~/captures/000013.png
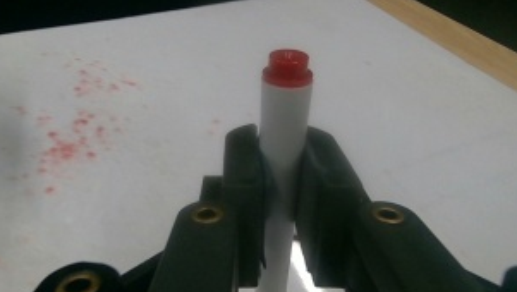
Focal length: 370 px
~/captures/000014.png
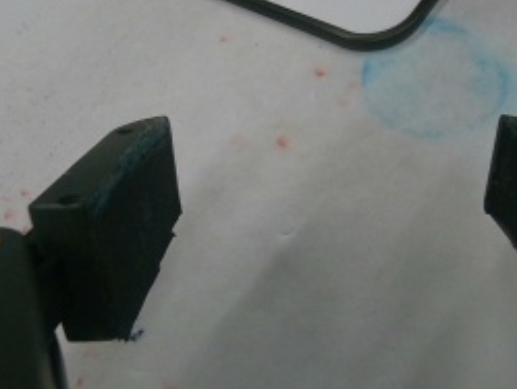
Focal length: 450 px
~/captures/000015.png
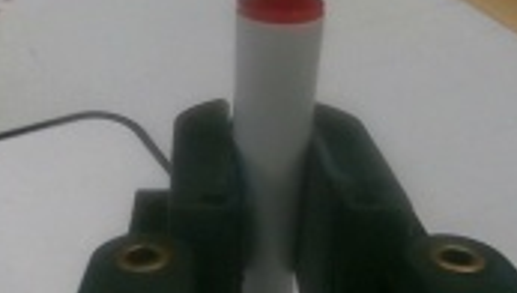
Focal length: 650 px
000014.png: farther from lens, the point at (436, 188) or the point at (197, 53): point at (197, 53)
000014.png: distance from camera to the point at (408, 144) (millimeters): 128
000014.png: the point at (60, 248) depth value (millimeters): 79
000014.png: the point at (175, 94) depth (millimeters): 159
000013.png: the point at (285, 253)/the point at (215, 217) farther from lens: point at (285, 253)
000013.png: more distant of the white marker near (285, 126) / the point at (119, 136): point at (119, 136)
